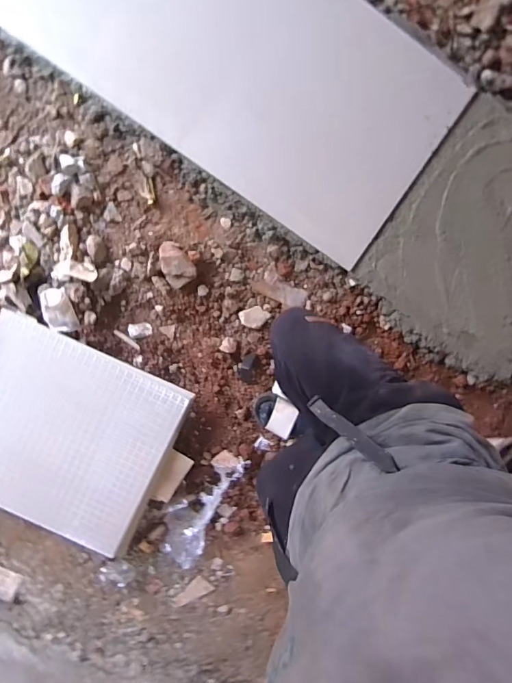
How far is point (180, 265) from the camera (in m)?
1.19
